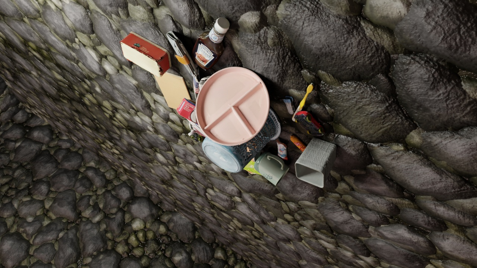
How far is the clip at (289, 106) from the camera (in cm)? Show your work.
Endpoints: (285, 96), (293, 113)
Physical size ≈ 5.5 cm
Size in the image = sqrt((293 - 285)^2 + (113 - 96)^2) = 19 px
Focal length ≈ 340 px
Distance = focal length * physical size / size in the image = 340 * 5.5 / 19 = 98.4 cm
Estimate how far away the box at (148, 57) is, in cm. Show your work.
Endpoints: (121, 40), (169, 68)
Physical size ≈ 18.9 cm
Size in the image = sqrt((169 - 121)^2 + (68 - 40)^2) = 56 px
Distance = focal length * physical size / size in the image = 340 * 18.9 / 56 = 114.7 cm
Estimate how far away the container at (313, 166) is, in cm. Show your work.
Endpoints: (324, 140), (306, 182)
Physical size ≈ 13.6 cm
Size in the image = sqrt((324 - 306)^2 + (182 - 140)^2) = 46 px
Distance = focal length * physical size / size in the image = 340 * 13.6 / 46 = 100.5 cm
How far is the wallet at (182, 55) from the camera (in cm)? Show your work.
Endpoints: (170, 31), (198, 79)
Physical size ≈ 16.9 cm
Size in the image = sqrt((198 - 170)^2 + (79 - 31)^2) = 56 px
Distance = focal length * physical size / size in the image = 340 * 16.9 / 56 = 102.6 cm
